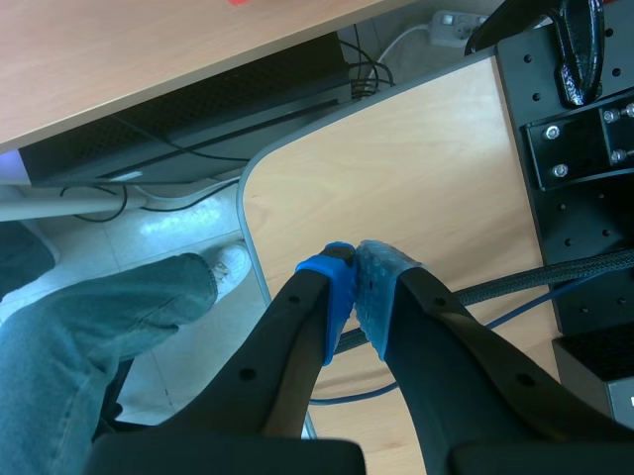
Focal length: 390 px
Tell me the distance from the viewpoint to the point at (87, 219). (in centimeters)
Close to 112.3 centimeters.
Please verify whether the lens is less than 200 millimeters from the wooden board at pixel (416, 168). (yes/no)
No
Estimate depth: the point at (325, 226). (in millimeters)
The depth is 340 millimeters.
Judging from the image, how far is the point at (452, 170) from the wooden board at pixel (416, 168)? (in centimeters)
That's roughly 2.9 centimeters.
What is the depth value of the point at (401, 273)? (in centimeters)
The point at (401, 273) sits about 10.1 centimeters away.
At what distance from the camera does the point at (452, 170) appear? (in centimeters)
I'd say 32.3 centimeters.
